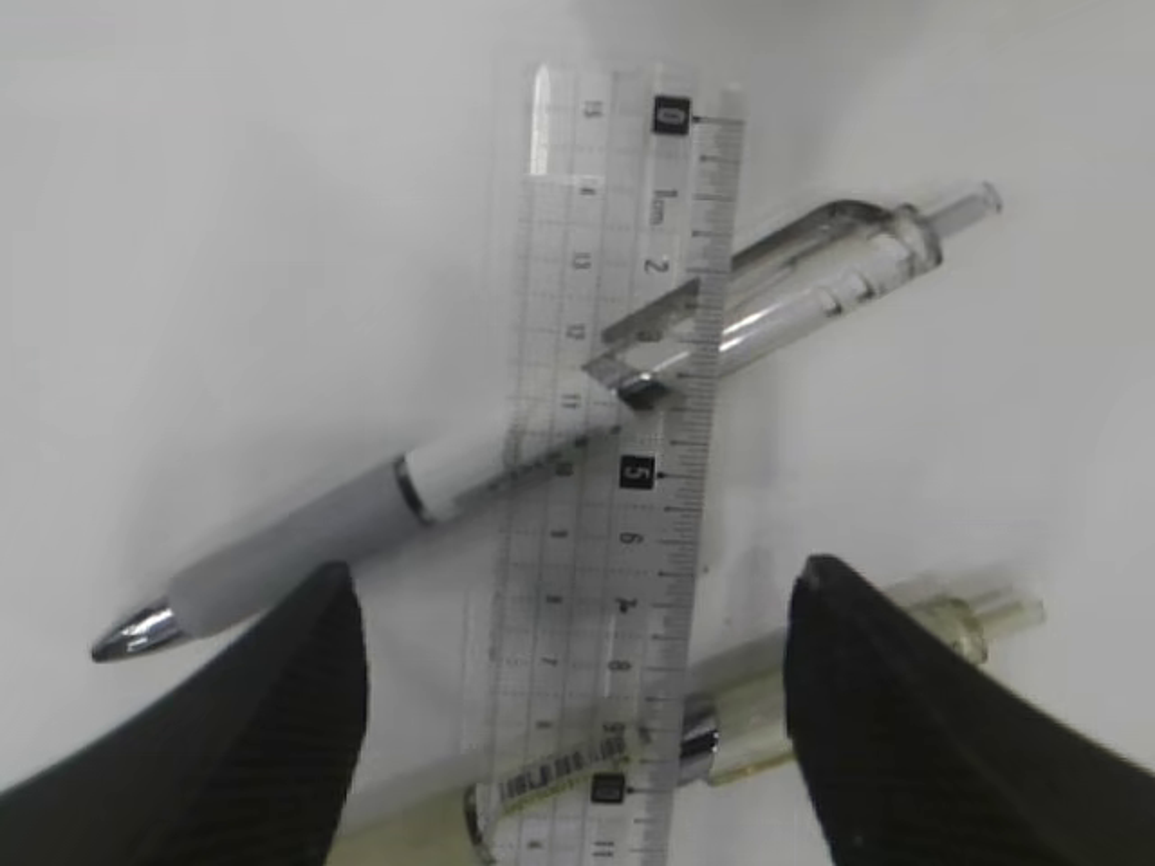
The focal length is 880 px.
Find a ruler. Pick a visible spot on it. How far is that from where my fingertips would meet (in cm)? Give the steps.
Where the fingertips would meet: pixel (572, 584), depth ~ 12.1 cm
Ruler: pixel (632, 161), depth ~ 13.2 cm
Forward = object depth - fingertip depth = 13.2 - 12.1 = 1.1 cm
Right of the fingertips ~ 0.9 cm
Down from the fingertips ~ -6.1 cm
Distance = sqrt(forward**2 + right**2 + down**2) = sqrt(1.1**2 + 0.9**2 + (-6.1)**2) = 6.3 cm
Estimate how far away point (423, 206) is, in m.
0.132
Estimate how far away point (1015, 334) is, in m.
0.139
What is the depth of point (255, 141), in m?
0.129
